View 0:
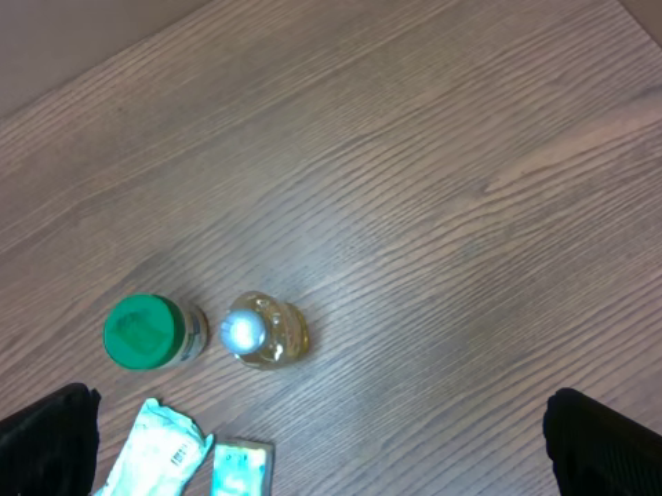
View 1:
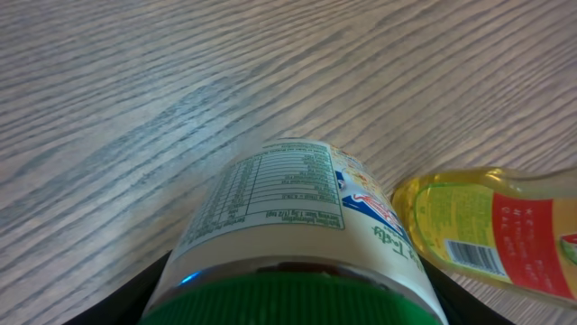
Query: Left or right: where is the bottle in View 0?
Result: left
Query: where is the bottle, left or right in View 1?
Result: right
